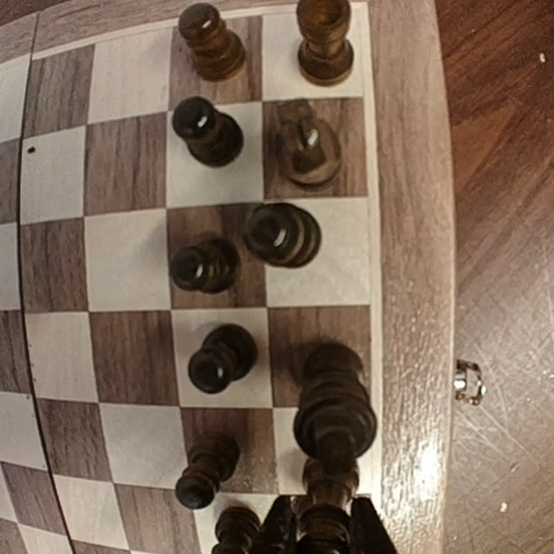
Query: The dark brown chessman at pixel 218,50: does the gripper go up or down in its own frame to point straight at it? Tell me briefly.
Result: You'd move up.
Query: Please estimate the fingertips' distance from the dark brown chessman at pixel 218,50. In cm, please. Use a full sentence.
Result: The dark brown chessman at pixel 218,50 is located 12.4 centimetres from the end effector's fingertips.
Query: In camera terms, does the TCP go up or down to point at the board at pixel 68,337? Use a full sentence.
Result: In this camera frame, the fingers aim at the board at pixel 68,337 once they move up.
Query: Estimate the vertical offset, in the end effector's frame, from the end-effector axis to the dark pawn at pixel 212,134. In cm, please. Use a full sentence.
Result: Measured in the wrist cam image, the dark pawn at pixel 212,134's vertical distance from the end effector's aim line is 8.1 centimetres up.
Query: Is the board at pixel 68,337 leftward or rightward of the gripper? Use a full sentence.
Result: To reach the board at pixel 68,337, the hand has to go left.
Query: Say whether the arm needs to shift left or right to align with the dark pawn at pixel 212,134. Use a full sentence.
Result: The lateral correction needed for the dark pawn at pixel 212,134 is to the left.
